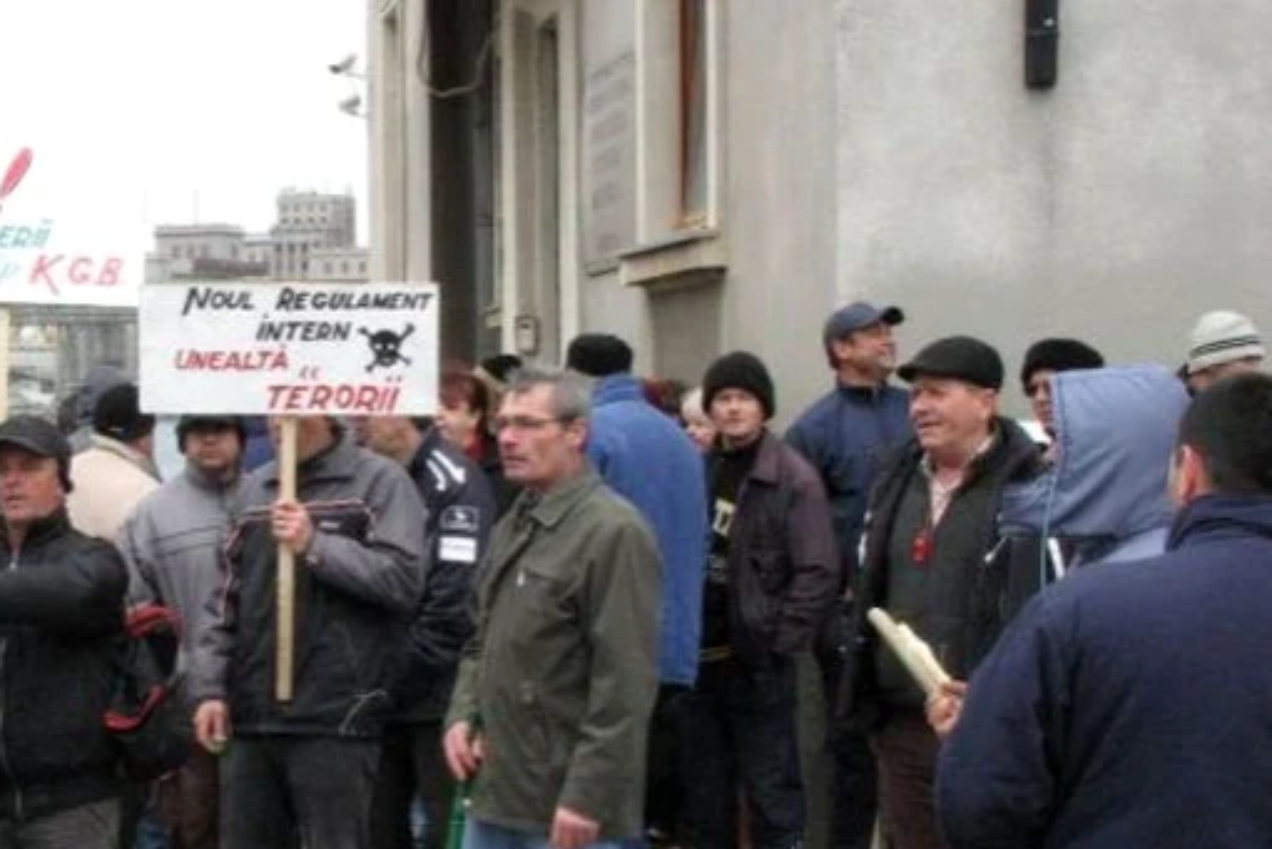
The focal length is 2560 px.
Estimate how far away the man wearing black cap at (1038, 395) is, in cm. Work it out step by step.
Endpoints: (1090, 344), (1030, 420)
True size: about 33.1 cm
Apparent size = sqrt((1090 - 1030)^2 + (420 - 344)^2) = 97 px
Depth = focal length * true size / apparent size = 2560 * 33.1 / 97 = 873.6 cm
